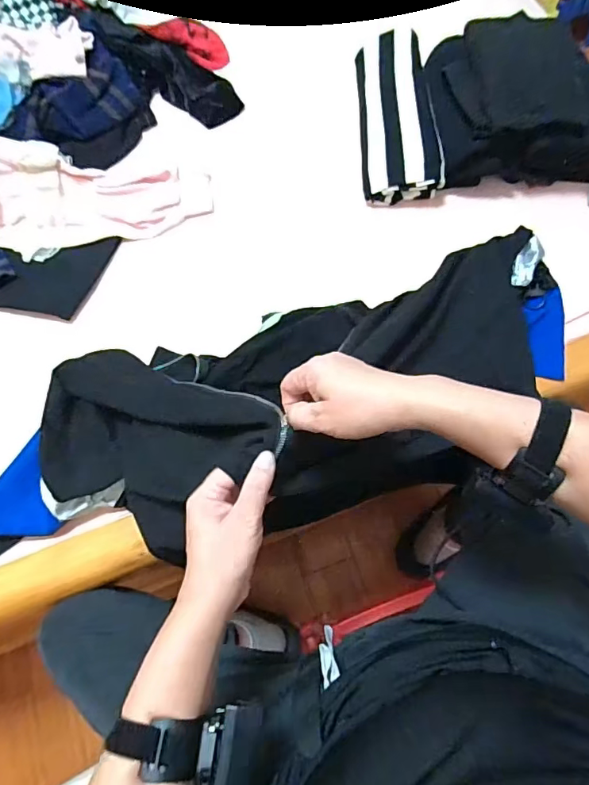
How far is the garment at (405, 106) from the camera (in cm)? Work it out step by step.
Opposite edges: (394, 28), (405, 201)
Real size ≈ 30.9 cm
Apparent size = √((405 − 394)² + (201 − 28)²) = 173 px
Focal length ≈ 470 px
Distance = focal length × real size ÷ apparent size = 470 × 30.9 ÷ 173 = 83.9 cm
